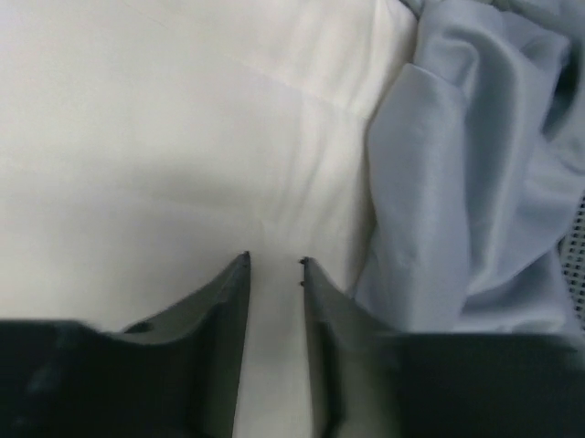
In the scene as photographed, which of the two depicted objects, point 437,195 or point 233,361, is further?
point 437,195

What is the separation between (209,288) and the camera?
10.5cm

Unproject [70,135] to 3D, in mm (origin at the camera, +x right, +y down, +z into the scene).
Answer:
(-79, -31, 127)

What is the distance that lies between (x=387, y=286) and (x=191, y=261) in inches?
4.55

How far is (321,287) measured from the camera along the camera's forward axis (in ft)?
0.35

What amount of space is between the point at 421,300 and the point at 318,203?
0.267 feet

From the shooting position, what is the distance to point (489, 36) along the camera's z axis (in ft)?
0.70

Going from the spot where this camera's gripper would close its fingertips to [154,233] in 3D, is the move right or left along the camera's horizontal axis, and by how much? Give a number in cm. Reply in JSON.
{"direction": "left", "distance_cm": 5.0}

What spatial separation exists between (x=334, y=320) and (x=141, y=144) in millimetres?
103

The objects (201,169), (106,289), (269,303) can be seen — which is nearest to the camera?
(106,289)

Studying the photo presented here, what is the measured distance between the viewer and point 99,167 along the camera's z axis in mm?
132

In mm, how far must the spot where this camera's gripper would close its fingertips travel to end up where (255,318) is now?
39

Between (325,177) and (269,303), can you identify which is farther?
(325,177)

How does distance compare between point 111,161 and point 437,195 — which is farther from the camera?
point 437,195

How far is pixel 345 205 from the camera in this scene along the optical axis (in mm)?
207

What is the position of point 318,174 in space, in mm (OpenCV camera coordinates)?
(15, -25, 195)

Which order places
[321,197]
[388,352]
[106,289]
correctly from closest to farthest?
[388,352], [106,289], [321,197]

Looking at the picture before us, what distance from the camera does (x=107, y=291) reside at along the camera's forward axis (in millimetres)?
131

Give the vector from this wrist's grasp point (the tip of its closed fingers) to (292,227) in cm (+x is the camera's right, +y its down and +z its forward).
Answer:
(0.6, -1.4, 3.8)

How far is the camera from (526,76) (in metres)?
0.21

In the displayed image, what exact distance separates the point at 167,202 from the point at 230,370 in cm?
7.7

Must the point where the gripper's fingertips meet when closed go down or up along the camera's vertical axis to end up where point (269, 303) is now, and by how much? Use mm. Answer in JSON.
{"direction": "down", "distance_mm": 23}

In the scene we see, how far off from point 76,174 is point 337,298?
103 millimetres

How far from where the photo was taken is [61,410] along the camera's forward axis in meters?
0.03

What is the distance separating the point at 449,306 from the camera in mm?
210

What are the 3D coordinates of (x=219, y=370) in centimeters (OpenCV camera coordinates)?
(-1.7, 3.6, 8.7)

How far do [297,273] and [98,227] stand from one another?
95mm
